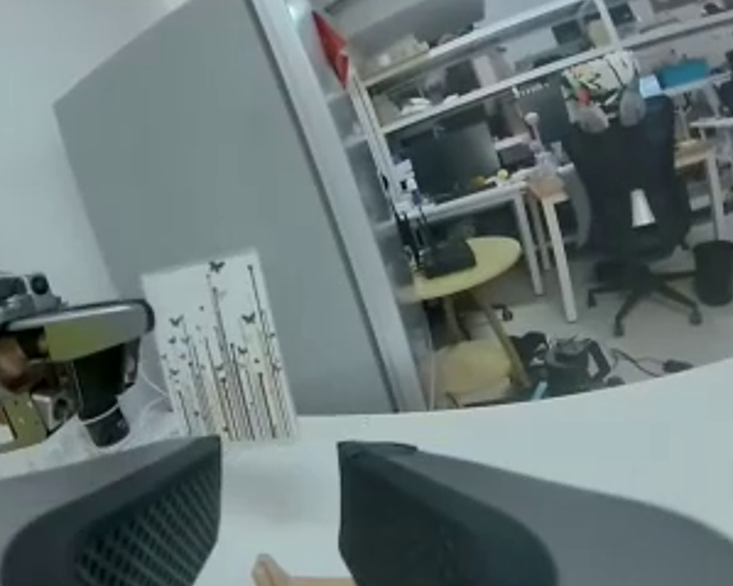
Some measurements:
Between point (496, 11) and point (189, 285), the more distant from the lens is point (496, 11).
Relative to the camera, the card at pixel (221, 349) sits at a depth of 9 inches.
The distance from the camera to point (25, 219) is 22 inches.
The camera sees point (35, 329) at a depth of 8 inches.
